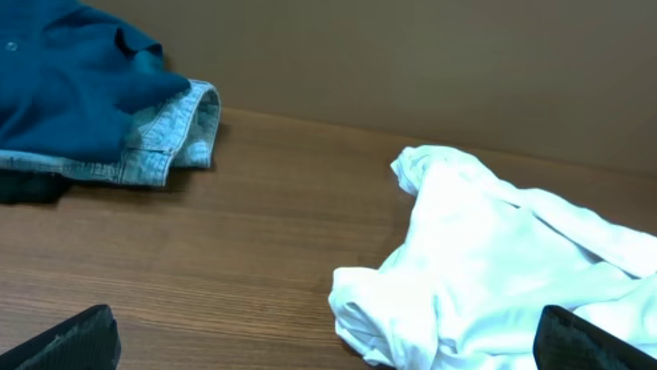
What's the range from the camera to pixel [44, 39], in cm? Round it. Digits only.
45
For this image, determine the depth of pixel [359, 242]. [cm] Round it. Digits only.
40
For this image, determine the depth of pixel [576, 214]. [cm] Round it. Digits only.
46
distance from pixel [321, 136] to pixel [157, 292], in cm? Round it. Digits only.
32
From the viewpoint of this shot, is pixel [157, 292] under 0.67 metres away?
yes
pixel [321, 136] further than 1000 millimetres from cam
no
